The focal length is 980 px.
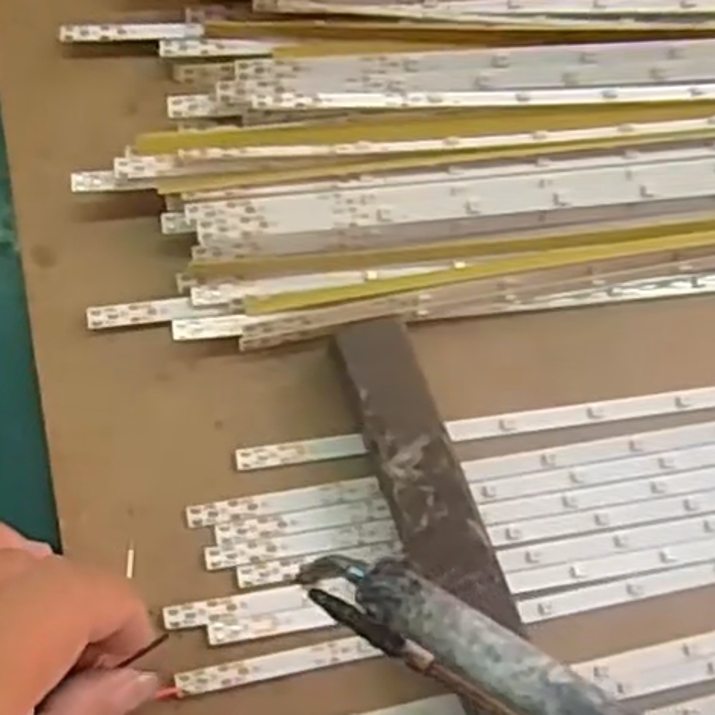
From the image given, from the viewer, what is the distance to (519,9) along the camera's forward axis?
0.30m

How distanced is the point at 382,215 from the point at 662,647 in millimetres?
140

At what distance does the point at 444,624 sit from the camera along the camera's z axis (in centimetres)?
20.0

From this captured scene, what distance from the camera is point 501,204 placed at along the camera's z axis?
0.28m

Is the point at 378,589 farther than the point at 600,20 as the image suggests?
No

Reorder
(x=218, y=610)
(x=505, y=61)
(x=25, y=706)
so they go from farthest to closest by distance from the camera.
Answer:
(x=505, y=61) → (x=218, y=610) → (x=25, y=706)

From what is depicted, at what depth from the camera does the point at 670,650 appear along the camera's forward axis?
0.28 metres

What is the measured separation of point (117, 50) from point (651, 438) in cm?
19.3

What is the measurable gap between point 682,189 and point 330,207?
10.2 centimetres

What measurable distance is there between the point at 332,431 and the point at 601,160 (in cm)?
10.9

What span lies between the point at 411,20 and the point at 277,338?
0.10m

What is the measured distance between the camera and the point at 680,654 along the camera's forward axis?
27.7cm

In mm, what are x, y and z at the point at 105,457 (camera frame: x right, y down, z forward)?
(-71, 28, 267)

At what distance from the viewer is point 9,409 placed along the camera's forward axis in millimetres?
267

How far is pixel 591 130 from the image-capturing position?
0.960ft

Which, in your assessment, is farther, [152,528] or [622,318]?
[622,318]

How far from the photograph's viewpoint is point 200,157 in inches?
10.69

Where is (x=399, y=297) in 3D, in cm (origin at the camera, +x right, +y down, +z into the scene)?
(1.1, -1.7, 27.8)

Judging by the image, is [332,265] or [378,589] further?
[332,265]

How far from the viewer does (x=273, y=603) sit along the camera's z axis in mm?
263

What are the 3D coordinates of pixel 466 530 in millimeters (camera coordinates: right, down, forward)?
(27, 45, 259)

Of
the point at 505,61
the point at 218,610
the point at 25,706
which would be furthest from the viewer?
the point at 505,61

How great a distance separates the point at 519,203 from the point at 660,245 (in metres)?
0.04
